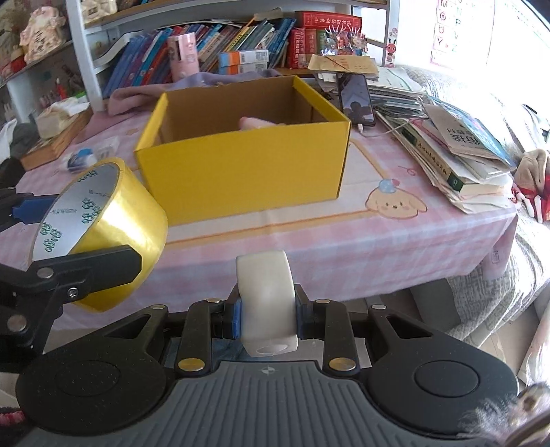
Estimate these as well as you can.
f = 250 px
1. Distance between the phone at [356, 98] and the narrow white tape roll at [266, 303] please
A) 55.1 cm
B) 163.3 cm
C) 32.0 cm
D) 94.9 cm
A
2. Can you estimate how far the spot at pixel [204, 334] is from the small blue-and-white tube at [81, 160]?
A) 33.9 cm
B) 53.1 cm
C) 21.7 cm
B
3. Using depth, how far is the spot at pixel [338, 219] from the yellow box at [248, 165]?
A) 25.9 cm
B) 49.1 cm
C) 7.2 cm
D) 13.6 cm
D
4. How far is the small blue-and-white tube at [81, 160] from me, looking through this camera?
A) 41.8 cm
B) 25.1 cm
A
5. Does the phone at [356, 98] appear closer to the camera than the spot at pixel [250, 151] in this picture?
A) Yes
B) No
B
6. Nearer to camera: the yellow box at [248, 165], or the narrow white tape roll at [266, 303]?
A) the narrow white tape roll
B) the yellow box
A
